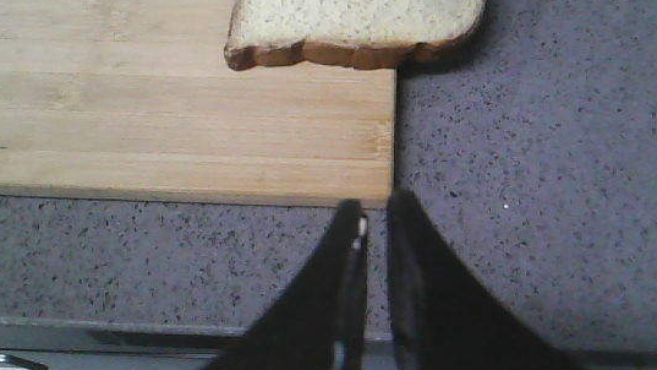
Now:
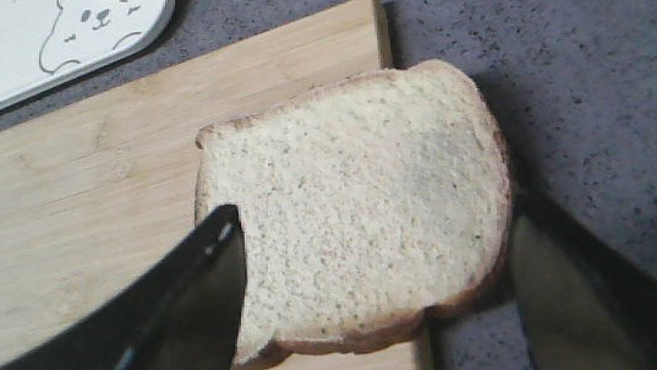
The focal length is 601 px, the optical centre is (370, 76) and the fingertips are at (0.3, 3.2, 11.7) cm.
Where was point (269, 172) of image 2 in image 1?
out of view
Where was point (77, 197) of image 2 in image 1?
out of view
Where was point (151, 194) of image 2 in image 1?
out of view
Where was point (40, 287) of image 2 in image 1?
out of view
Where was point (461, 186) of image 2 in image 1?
out of view
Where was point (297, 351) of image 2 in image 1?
[313, 56]
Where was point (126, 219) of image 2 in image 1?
out of view
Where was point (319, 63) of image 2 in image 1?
out of view
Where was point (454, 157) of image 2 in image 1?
out of view
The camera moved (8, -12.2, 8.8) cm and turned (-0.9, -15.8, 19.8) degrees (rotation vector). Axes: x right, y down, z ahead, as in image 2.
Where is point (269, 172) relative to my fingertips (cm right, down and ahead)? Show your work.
Same point in image 1: out of view, so can't triangulate
Depth ≈ 26.0 cm
Right of the camera = (x - centre x) * depth / focal length = (269 - 370) * 26.0 / 601 = -4.4 cm
Down from the camera = (y - centre y) * depth / focal length = (172 - 76) * 26.0 / 601 = 4.2 cm
Offset = (right, down, depth) - fingertips = (-4.4, 4.2, 26.0) - (0.3, 3.2, 11.7) = (-4.7, 1.0, 14.3) cm
Would the fingertips close on that exact spot? no
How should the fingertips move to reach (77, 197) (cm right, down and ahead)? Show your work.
Same point in image 1: out of view, so can't triangulate
Depth ≈ 32.8 cm
Right of the camera ≈ -15.8 cm
Down from the camera ≈ 6.5 cm
Offset = (right, down, depth) - fingertips = (-15.8, 6.5, 32.8) - (0.3, 3.2, 11.7) = (-16.1, 3.3, 21.1) cm
Would the fingertips close on that exact spot? no
